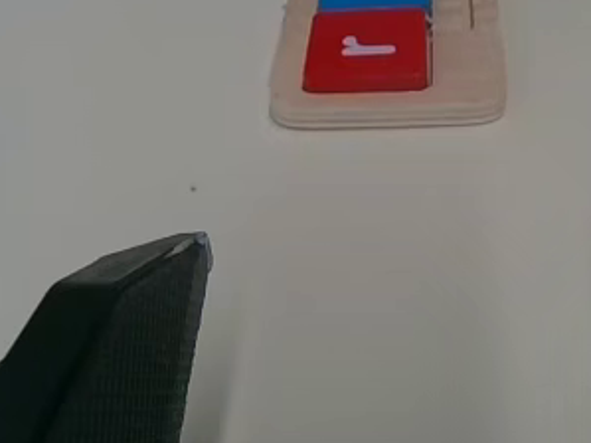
Depth of the point at x=97, y=313 from the viewer (centimeters)? Leave out the unit. 8
What distance separates the point at x=157, y=141 from the camera (centimeters)? Leave out the unit. 19
Find the depth of the point at x=512, y=14. Use centimeters. Leave out the unit. 21
Out of the point at x=212, y=97 and the point at x=54, y=333, which one is the farther away? point at x=212, y=97
